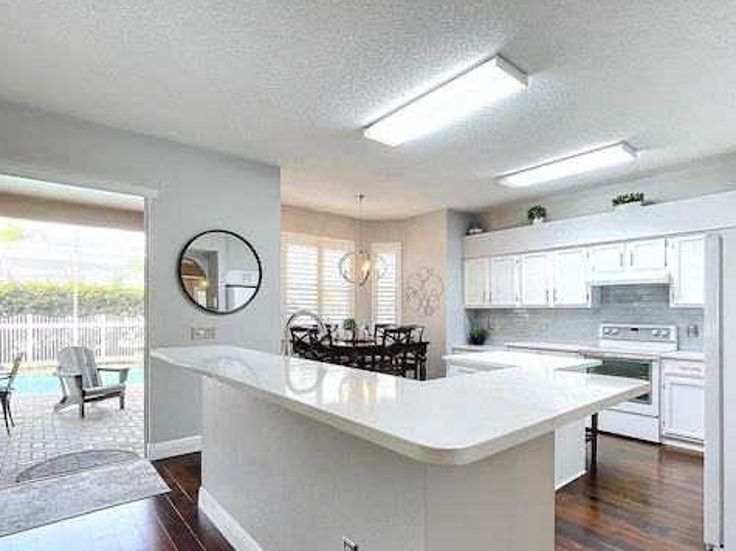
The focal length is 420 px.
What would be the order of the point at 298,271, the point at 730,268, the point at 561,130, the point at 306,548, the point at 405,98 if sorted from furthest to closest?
1. the point at 298,271
2. the point at 561,130
3. the point at 405,98
4. the point at 730,268
5. the point at 306,548

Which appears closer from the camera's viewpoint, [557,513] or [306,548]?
[306,548]

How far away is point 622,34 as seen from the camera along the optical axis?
2.19m

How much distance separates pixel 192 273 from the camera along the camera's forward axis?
3.63 meters

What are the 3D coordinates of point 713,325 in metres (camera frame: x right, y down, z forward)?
(1.74, 0.26, 2.19)

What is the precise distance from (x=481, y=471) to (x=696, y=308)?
4199mm

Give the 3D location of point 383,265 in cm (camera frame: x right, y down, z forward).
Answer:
(23, -13, 663)

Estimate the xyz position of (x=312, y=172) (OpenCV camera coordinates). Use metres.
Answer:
(-0.58, -1.03, 4.38)

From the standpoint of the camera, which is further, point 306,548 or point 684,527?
point 684,527

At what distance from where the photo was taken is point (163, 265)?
3478 millimetres

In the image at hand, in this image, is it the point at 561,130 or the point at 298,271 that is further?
the point at 298,271

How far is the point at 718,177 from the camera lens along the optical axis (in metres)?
4.24

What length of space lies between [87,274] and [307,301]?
3.66 meters

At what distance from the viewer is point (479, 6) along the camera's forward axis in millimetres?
1983

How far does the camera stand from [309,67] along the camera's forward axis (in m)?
2.46

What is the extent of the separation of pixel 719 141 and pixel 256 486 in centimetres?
435

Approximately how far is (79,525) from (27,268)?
17.4 feet

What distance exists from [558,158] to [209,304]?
3.41 metres

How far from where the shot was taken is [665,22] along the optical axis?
2089mm

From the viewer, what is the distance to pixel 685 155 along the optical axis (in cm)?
398

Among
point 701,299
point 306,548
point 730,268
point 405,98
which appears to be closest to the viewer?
point 306,548

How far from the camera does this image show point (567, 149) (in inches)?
148

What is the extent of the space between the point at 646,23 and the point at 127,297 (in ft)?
24.0
